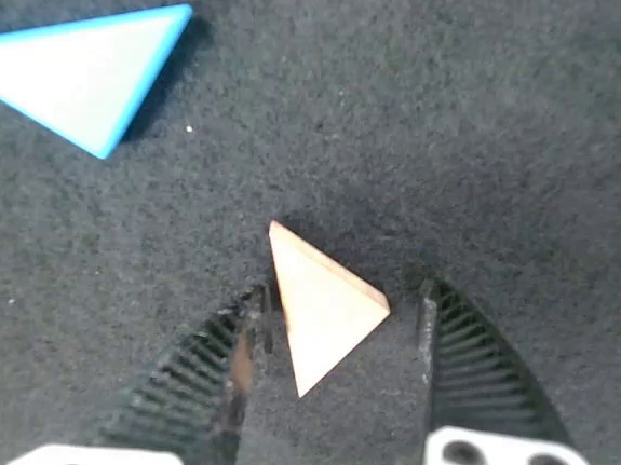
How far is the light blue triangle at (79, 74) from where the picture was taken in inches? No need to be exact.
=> About 4 inches.
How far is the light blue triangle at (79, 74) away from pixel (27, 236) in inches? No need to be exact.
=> About 2 inches.
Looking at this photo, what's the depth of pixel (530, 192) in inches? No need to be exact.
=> About 5 inches.
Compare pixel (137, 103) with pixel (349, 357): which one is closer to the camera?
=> Pixel (137, 103).
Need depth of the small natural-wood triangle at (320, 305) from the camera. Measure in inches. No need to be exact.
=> About 5 inches.
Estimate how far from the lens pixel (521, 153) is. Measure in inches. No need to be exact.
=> About 4 inches.
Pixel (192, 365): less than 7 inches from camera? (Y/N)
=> Y.
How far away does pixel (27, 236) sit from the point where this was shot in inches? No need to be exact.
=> About 5 inches.
